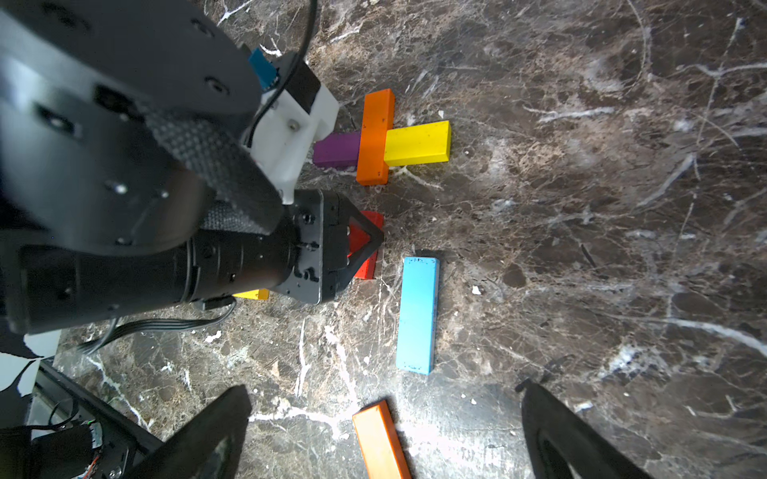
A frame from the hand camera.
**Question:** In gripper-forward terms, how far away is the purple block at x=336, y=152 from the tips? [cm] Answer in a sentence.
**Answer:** In the gripper's forward direction, the gap from the tips to the purple block at x=336, y=152 measures 23.5 cm.

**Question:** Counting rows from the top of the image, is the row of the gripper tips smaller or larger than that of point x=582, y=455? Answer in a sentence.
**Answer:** The row number is smaller for the gripper tips.

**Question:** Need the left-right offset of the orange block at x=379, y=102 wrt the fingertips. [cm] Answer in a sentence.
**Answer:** The side offset from the fingertips to the orange block at x=379, y=102 works out to 0.3 cm to the left.

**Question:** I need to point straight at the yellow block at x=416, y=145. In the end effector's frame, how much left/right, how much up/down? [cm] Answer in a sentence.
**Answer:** The alignment correction needed for the yellow block at x=416, y=145 in gripper coordinates is 3.2 cm to the right and 5.5 cm up.

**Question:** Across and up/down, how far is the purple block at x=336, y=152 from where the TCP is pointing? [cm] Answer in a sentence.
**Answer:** For the TCP to aim directly at the purple block at x=336, y=152, the required in-plane correction is 4.8 cm to the left and 4.3 cm up.

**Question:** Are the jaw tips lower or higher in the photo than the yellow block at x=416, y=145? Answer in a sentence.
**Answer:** In the photo, the jaw tips appear lower than the yellow block at x=416, y=145.

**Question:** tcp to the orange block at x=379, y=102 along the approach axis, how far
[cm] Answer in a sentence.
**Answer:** The approach-axis offset between the TCP and the orange block at x=379, y=102 is 24.2 cm.

